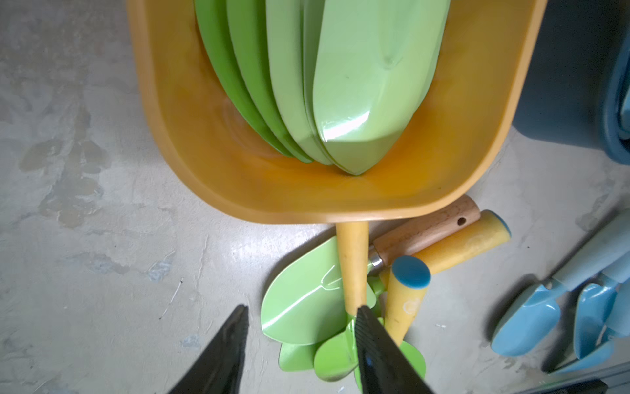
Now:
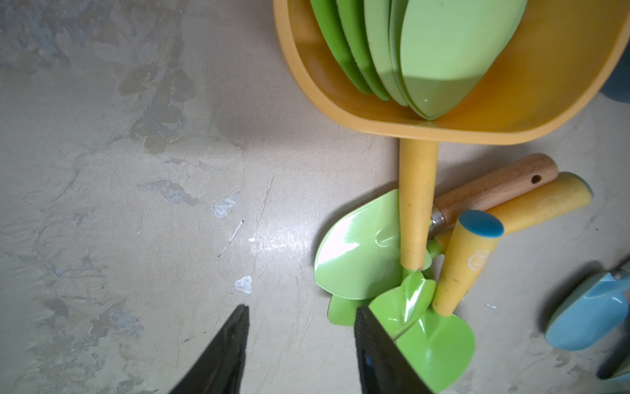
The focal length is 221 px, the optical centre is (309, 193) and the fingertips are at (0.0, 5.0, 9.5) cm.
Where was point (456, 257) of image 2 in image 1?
[393, 301]
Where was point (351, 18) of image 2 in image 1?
[260, 92]
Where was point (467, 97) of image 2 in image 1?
[394, 147]
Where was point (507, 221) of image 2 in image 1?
[440, 260]
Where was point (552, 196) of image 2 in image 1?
[476, 235]
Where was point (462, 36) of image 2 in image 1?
[377, 100]
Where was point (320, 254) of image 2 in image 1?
[265, 307]
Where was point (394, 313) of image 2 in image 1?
[345, 354]
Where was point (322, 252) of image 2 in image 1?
[267, 304]
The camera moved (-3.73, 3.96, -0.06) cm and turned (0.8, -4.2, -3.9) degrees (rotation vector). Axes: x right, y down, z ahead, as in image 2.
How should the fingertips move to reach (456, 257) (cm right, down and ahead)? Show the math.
In image 1: (393, 301)
Lens distortion: small
Corrected for the turn = (393, 301) rotated by (-0.8, 4.2, 3.9) degrees = (405, 314)
Parallax in y = 314 - 257 = 57 px
Pixels from centre = 314 - 193 = 121 px
Depth = (focal length · move down - pixels from centre · move ahead) / parallax = (221 · 3.96 - 121 · (-0.06)) / 57 = (875.16 - (-7.26)) / 57 = 882.42 / 57 = 15.5 cm
Right of the camera ≈ 10.4 cm
Down from the camera ≈ 4.2 cm
Offset = (right, down, depth) - fingertips = (10.4, 4.2, 15.5) - (0.0, 5.0, 9.5) = (10.4, -0.8, 6.0) cm
Is that point where the fingertips would close? no
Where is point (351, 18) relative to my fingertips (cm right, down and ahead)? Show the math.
In image 1: (260, 92)
Lens distortion: small
Corrected for the turn = (260, 92) rotated by (-0.8, 4.2, 3.9) degrees = (284, 94)
Parallax in y = 94 - 18 = 76 px
Pixels from centre = 94 - 193 = -99 px
Depth = (focal length · move down - pixels from centre · move ahead) / parallax = (221 · 3.96 - (-99) · (-0.06)) / 76 = (875.16 - 5.94) / 76 = 869.22 / 76 = 11.4 cm
Right of the camera ≈ 2.2 cm
Down from the camera ≈ -8.4 cm
Offset = (right, down, depth) - fingertips = (2.2, -8.4, 11.4) - (0.0, 5.0, 9.5) = (2.2, -13.4, 1.9) cm
Is that point where the fingertips would close? no
